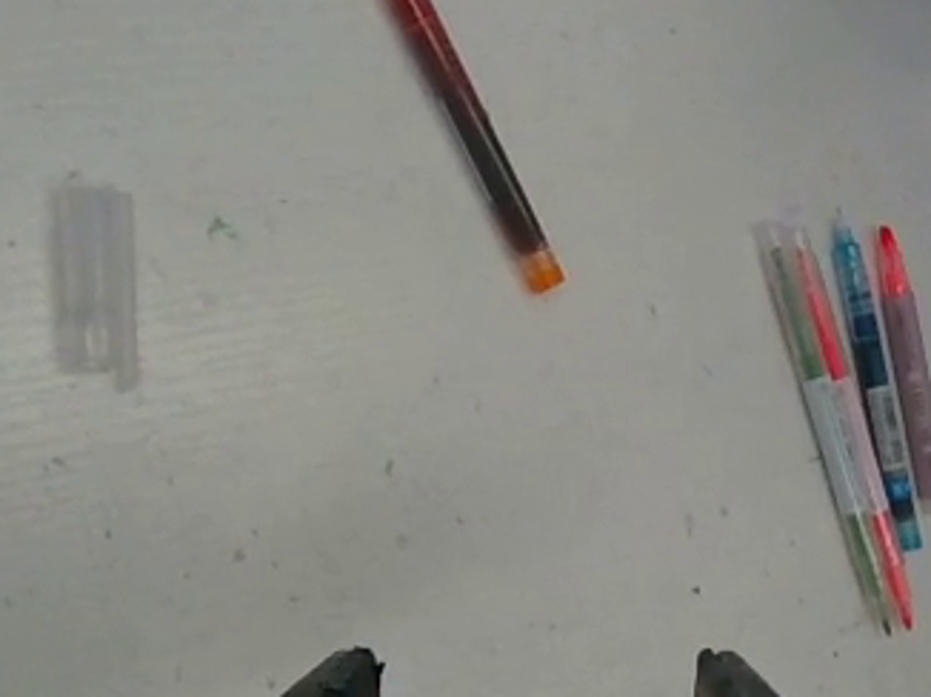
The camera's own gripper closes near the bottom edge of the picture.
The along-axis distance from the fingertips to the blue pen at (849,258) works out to 9in.
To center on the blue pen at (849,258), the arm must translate right.
